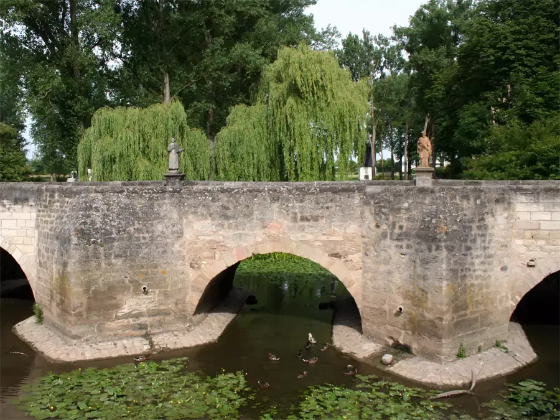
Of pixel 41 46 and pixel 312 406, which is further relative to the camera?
pixel 41 46

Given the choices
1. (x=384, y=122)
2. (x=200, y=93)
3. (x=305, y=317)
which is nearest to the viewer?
(x=305, y=317)

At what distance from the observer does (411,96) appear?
39844mm

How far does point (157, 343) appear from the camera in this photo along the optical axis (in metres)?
10.7

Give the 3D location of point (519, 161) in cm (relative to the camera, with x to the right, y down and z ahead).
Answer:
(830, -168, 1698)

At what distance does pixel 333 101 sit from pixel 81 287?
34.6 feet

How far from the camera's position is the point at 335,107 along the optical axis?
56.1ft

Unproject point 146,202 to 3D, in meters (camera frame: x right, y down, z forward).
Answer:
(-2.98, -0.17, 10.94)

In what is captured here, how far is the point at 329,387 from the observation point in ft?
29.4

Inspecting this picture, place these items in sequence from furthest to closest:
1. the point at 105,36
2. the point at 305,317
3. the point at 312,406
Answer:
the point at 105,36
the point at 305,317
the point at 312,406

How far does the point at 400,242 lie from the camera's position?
392 inches

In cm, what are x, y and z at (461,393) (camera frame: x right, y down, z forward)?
(316, 320, 853)

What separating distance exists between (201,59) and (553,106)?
17.1 m

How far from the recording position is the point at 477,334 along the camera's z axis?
9773mm

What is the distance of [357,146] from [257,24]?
1213 cm

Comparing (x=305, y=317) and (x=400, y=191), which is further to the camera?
(x=305, y=317)

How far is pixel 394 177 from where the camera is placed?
47938 mm

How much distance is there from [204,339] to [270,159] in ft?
29.4

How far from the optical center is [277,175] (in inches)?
733

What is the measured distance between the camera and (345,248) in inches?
419

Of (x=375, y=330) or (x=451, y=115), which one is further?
(x=451, y=115)

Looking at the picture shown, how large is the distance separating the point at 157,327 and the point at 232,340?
175 centimetres

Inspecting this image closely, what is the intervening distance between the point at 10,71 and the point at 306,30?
1608 centimetres
